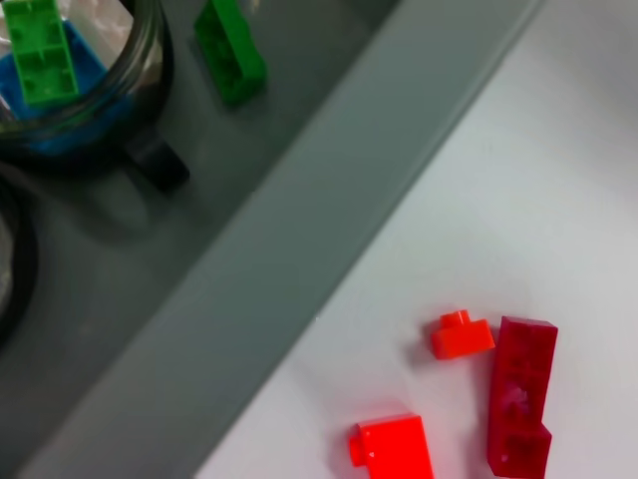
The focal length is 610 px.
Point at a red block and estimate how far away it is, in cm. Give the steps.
Position in the image: (391, 446)
Edge pixels: (351, 459), (426, 445)
Size in pixels = √((426 − 351)² + (459 − 445)²) = 76 px
Physical size ≈ 2.3 cm
Distance = focal length × physical size ÷ size in pixels = 610 × 2.3 ÷ 76 = 18.5 cm
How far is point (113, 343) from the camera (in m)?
0.198
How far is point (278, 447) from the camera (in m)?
0.196
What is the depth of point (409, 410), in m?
0.199
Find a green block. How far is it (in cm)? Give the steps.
Position in the image: (222, 32)
Edge pixels: (206, 59), (251, 39)
Size in pixels = √((251 − 206)² + (59 − 39)²) = 49 px
Physical size ≈ 1.8 cm
Distance = focal length × physical size ÷ size in pixels = 610 × 1.8 ÷ 49 = 22.4 cm
